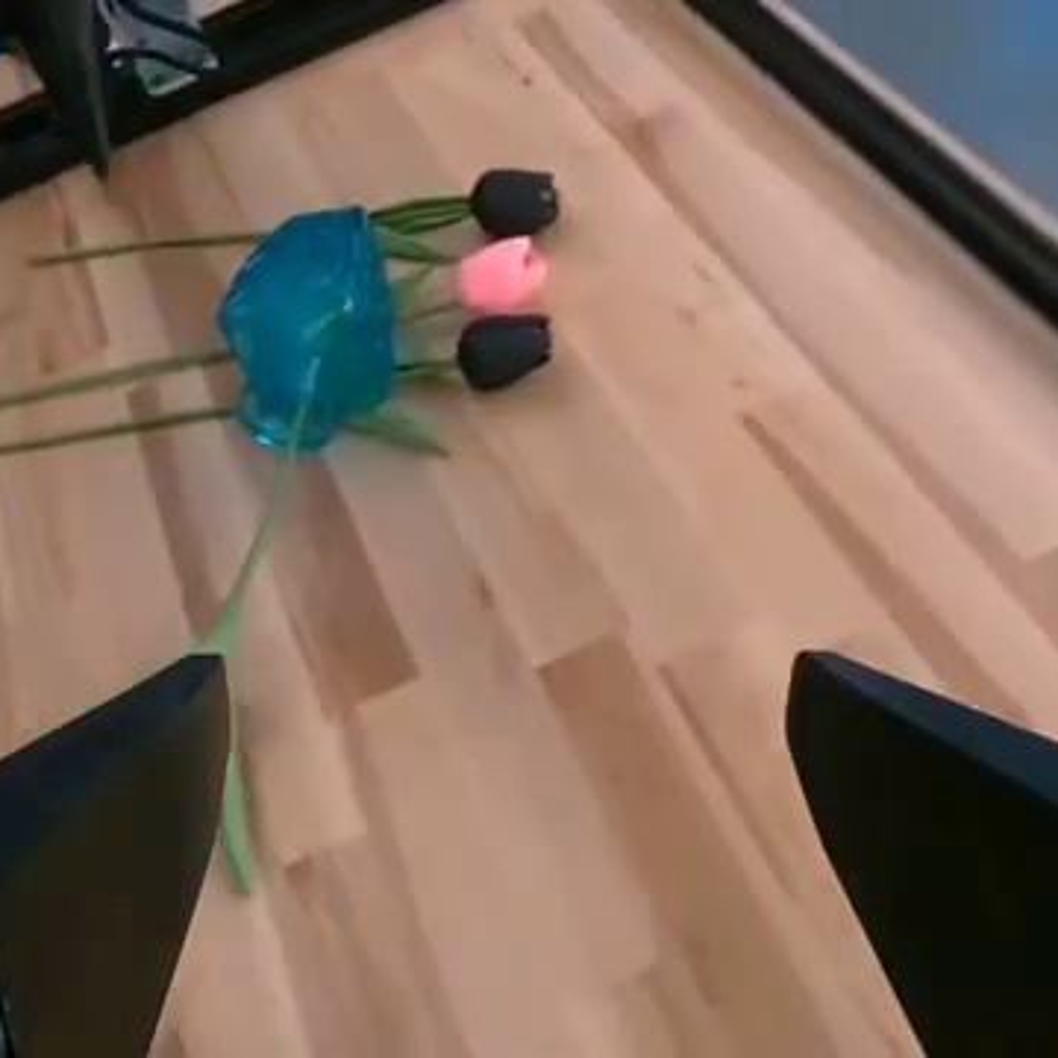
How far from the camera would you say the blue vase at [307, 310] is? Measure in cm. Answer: 42.3 centimetres.
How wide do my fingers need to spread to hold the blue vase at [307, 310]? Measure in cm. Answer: 7.5 centimetres.
